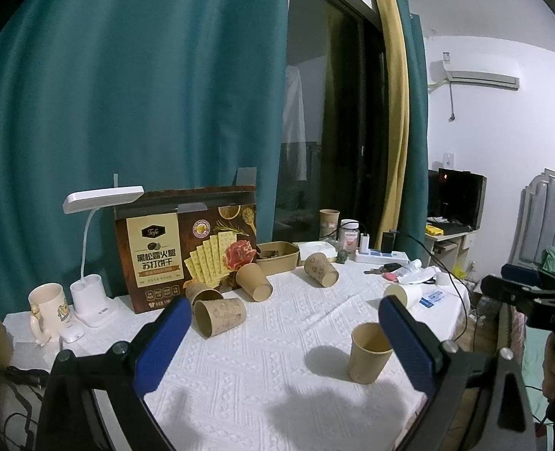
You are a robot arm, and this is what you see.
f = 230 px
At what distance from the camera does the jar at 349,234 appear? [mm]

808 mm

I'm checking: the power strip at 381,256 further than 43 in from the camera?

Nope

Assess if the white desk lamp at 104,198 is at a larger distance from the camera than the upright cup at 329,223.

Nope

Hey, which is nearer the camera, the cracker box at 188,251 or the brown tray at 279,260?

The cracker box

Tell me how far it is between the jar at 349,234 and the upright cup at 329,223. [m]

0.084 m

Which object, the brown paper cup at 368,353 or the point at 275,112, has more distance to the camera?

The point at 275,112

